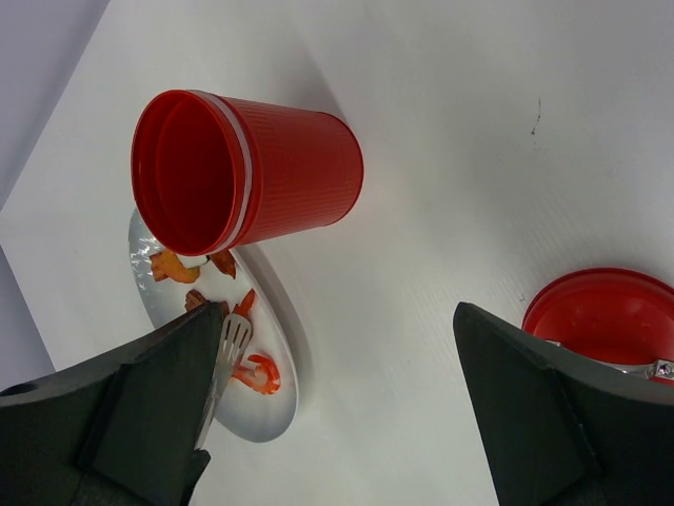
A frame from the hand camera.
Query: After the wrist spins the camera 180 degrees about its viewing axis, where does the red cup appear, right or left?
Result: right
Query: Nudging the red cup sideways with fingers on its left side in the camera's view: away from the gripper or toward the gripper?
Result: toward the gripper
